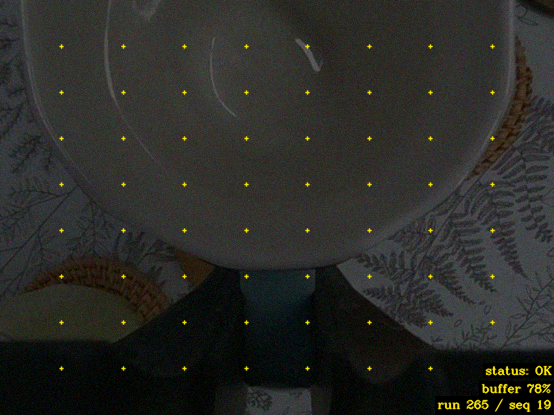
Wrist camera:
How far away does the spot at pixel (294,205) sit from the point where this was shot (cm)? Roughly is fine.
11cm.

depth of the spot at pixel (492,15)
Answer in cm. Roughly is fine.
9cm.

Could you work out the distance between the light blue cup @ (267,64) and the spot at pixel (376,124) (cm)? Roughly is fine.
3cm.

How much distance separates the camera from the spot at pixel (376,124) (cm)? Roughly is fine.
11cm.

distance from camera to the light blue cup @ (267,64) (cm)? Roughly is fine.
12cm.

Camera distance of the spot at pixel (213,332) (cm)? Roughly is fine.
9cm.

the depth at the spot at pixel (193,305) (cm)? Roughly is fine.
10cm.

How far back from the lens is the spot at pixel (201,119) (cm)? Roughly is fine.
12cm.

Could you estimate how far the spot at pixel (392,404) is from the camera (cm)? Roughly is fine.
5cm.

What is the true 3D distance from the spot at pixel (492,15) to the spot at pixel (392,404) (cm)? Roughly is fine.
7cm.

